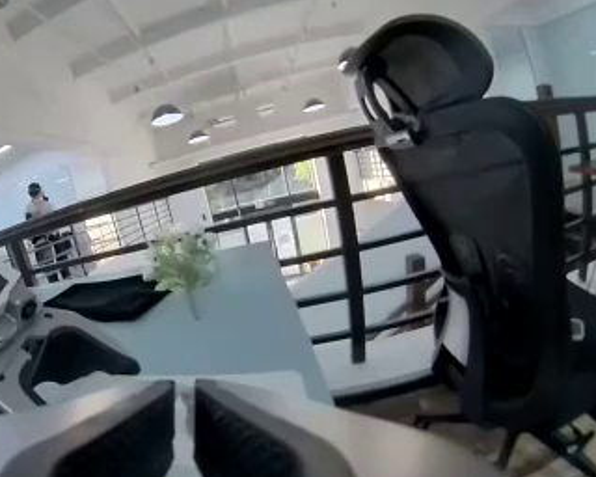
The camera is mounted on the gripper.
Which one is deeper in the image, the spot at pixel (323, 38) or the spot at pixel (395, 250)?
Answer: The spot at pixel (323, 38)
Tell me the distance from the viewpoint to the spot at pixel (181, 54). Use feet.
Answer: Around 13.7ft
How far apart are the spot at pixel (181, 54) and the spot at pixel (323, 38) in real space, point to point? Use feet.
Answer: Around 8.9ft
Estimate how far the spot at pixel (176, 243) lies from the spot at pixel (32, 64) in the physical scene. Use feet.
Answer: Around 15.4ft
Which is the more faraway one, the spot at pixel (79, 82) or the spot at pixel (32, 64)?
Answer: The spot at pixel (79, 82)
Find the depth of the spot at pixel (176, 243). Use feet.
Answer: Around 1.9ft
